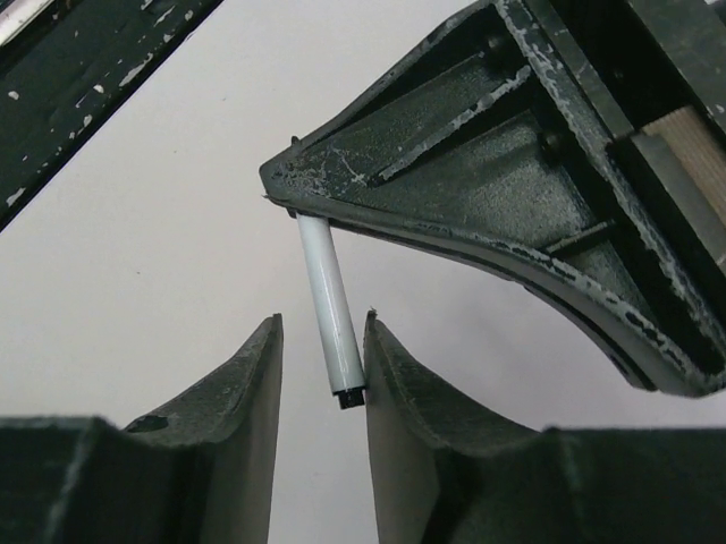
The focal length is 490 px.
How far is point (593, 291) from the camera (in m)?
0.100
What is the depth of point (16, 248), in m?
0.242
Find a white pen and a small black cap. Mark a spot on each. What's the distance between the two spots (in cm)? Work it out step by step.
White pen: pixel (343, 357), depth ≈ 13.4 cm
Small black cap: pixel (353, 396), depth ≈ 13.3 cm
Gap in the image plane ≈ 1.1 cm
Depth gap = 13.4 - 13.3 = 0.1 cm
Straight-line distance = √(gap in the image plane² + depth gap²) = √(1.1² + 0.1²) = 1.1 cm
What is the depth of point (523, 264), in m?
0.109
